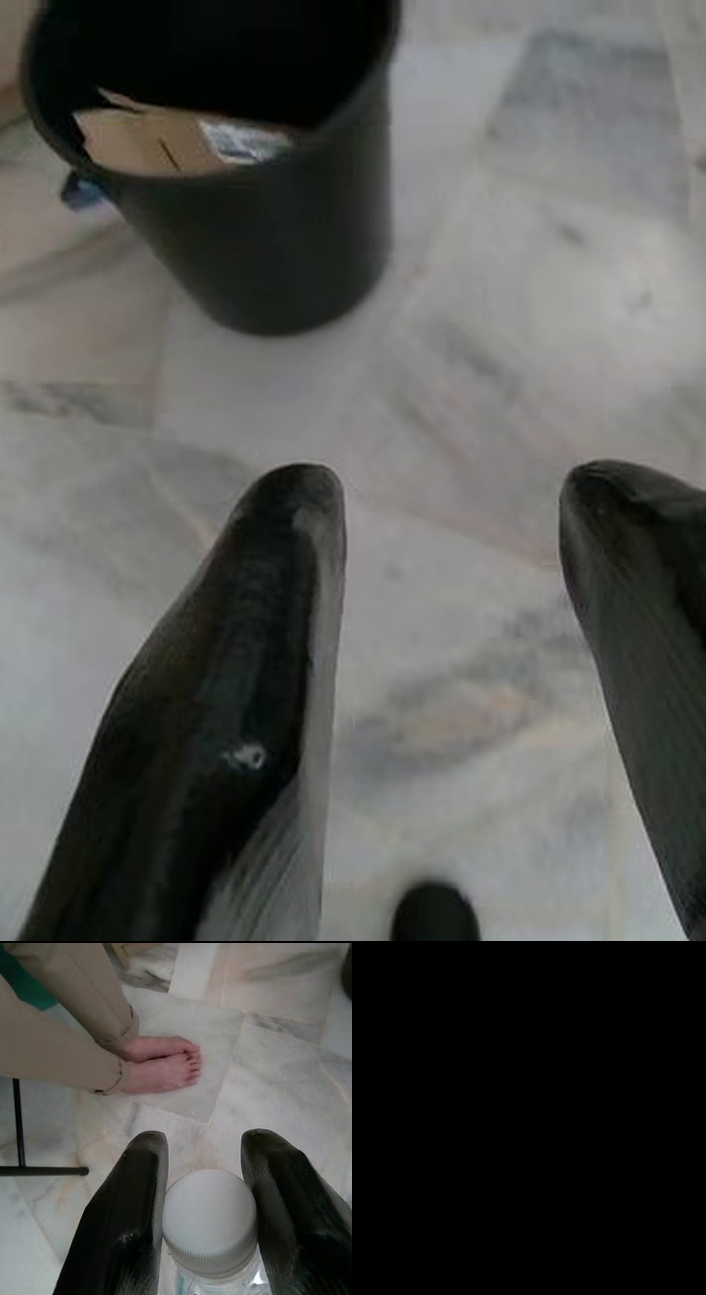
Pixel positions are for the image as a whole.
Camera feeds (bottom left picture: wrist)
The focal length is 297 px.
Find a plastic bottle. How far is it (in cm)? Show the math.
Location: (210, 1224)
Opposite edges: (165, 1241), (257, 1228)
Apparent size = sqrt((257 - 165)^2 + (1241 - 1228)^2) = 93 px
Real size ≈ 2.4 cm
Distance from the camera = focal length * real size / apparent size = 297 * 2.4 / 93 = 7.7 cm
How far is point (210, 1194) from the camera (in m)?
0.08
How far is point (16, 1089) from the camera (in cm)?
67.9
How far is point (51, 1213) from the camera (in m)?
0.79
